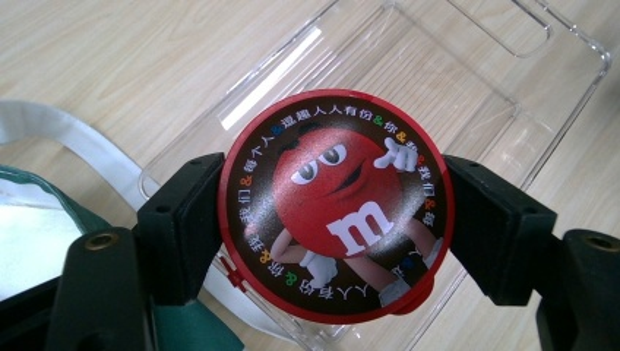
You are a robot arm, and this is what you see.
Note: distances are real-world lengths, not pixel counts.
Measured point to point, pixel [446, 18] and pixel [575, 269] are 29.4 cm apart.
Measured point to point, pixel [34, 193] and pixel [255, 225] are 15.8 cm apart.
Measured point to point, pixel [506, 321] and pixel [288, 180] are 24.8 cm apart.
